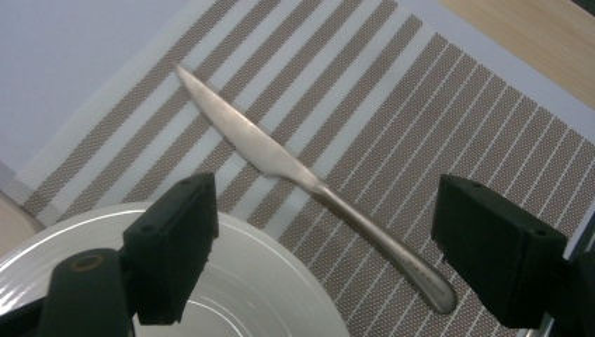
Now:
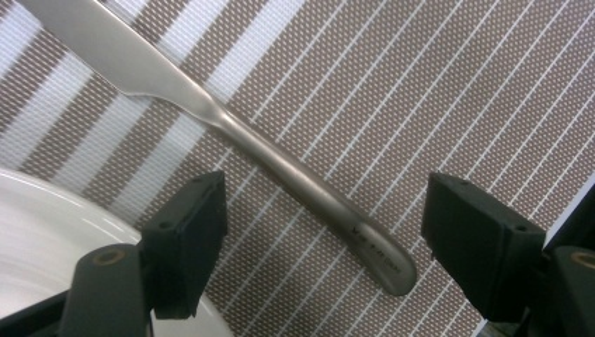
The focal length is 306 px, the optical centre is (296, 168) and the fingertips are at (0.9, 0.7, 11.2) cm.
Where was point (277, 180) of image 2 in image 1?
[356, 229]
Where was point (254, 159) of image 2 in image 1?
[341, 214]
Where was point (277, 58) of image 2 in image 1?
[353, 153]
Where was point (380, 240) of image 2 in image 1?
[428, 271]
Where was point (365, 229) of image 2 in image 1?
[416, 263]
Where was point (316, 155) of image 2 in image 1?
[380, 212]
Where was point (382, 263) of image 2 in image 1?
[430, 287]
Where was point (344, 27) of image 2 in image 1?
[396, 130]
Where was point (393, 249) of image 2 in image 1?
[438, 278]
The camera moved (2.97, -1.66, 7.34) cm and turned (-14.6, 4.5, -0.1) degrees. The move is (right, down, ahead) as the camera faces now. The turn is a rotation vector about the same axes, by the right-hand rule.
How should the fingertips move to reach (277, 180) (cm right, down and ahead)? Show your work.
In image 1: (356, 229)
Lens distortion: small
Corrected for the turn = (356, 229) rotated by (14.6, -4.5, 0.1) degrees = (330, 150)
Shift in x = 330 - 277 = 53 px
Pixels from centre = 330 - 296 = 34 px
Depth = (focal length * move right - pixels from centre * move ahead) / shift = (306 * 2.97 - 34 * 7.34) / 53 = (908.82 - 249.56) / 53 = 659.26 / 53 = 12.4 cm
Right of the camera = (x - centre x) * depth / focal length = (277 - 296) * 12.4 / 306 = -0.8 cm
Down from the camera = (y - centre y) * depth / focal length = (180 - 168) * 12.4 / 306 = 0.5 cm
Offset = (right, down, depth) - fingertips = (-0.8, 0.5, 12.4) - (0.9, 0.7, 11.2) = (-1.7, -0.2, 1.2) cm
Between the fingers? maybe
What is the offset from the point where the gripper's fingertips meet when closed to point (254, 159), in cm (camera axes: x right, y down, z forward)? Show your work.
In image 1: (341, 214)
Lens distortion: small
Corrected for the turn = (341, 214) rotated by (14.6, -4.5, 0.1) degrees = (316, 136)
Shift in x = 316 - 254 = 62 px
Pixels from centre = 316 - 296 = 20 px
Depth = (focal length * move right - pixels from centre * move ahead) / shift = (306 * 2.97 - 20 * 7.34) / 62 = (908.82 - 146.8) / 62 = 762.02 / 62 = 12.3 cm
Right of the camera = (x - centre x) * depth / focal length = (254 - 296) * 12.3 / 306 = -1.7 cm
Down from the camera = (y - centre y) * depth / focal length = (159 - 168) * 12.3 / 306 = -0.4 cm
Offset = (right, down, depth) - fingertips = (-1.7, -0.4, 12.3) - (0.9, 0.7, 11.2) = (-2.6, -1.1, 1.1) cm
Between the fingers? maybe
